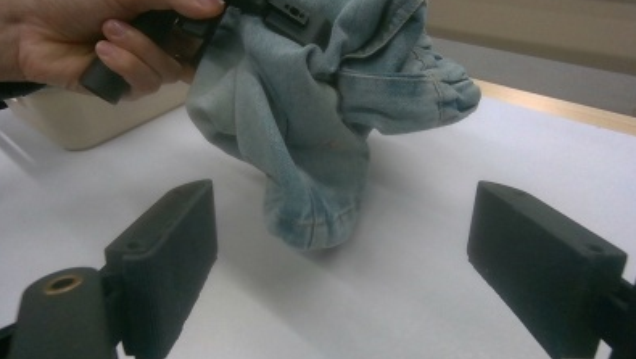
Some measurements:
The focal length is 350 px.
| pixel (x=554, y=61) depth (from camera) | 185.3 centimeters. |
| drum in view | No. |
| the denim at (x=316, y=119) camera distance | 21.3 centimeters. |
